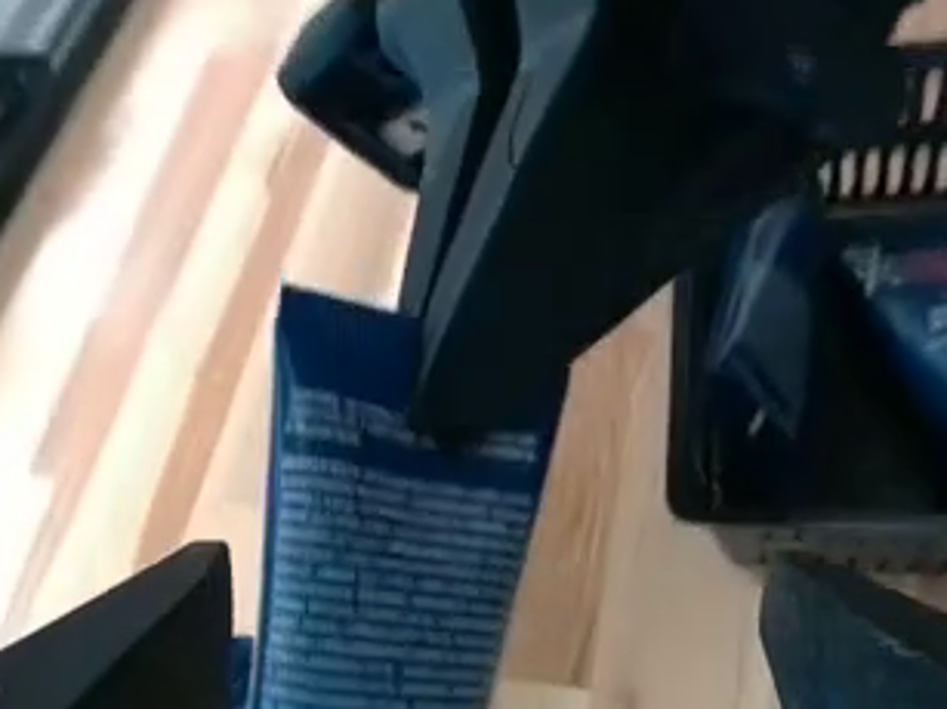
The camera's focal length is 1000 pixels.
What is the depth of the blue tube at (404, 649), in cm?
13.3
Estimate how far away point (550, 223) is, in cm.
13.6
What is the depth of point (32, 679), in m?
0.074
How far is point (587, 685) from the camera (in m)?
0.261
